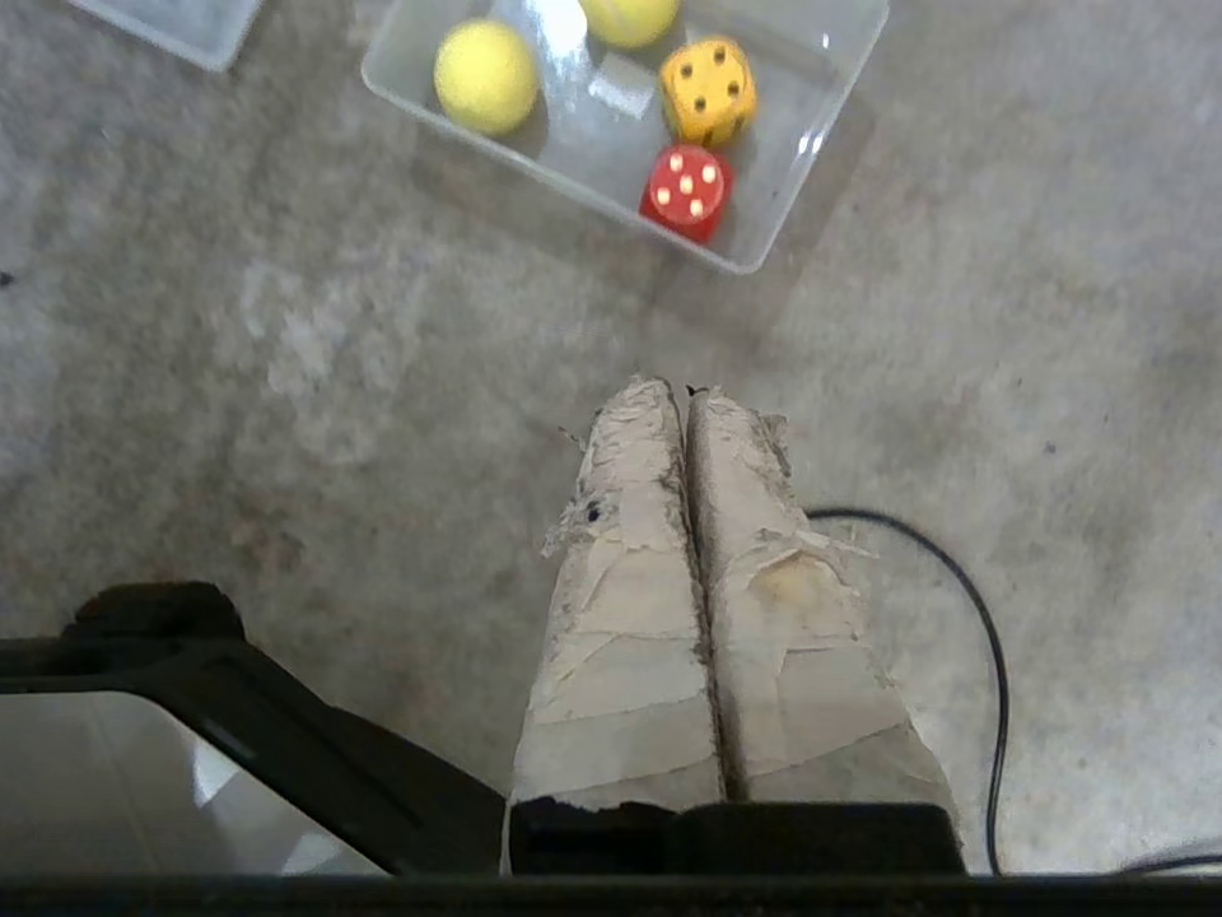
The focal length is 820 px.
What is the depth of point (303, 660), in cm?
58.5
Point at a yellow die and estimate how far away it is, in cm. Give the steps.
Pixel: (705, 78)
Edge pixels: (665, 104), (752, 80)
Apparent size = sqrt((752 - 665)^2 + (104 - 80)^2) = 90 px
Real size: about 5.4 cm
Depth = focal length * real size / apparent size = 820 * 5.4 / 90 = 49.2 cm
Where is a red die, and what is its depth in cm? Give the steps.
Pixel: (689, 186)
Edge pixels: (669, 227), (708, 150)
Apparent size = sqrt((708 - 669)^2 + (227 - 150)^2) = 86 px
Real size: about 5.2 cm
Depth = focal length * real size / apparent size = 820 * 5.2 / 86 = 49.6 cm
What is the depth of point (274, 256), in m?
0.569
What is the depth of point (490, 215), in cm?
55.8
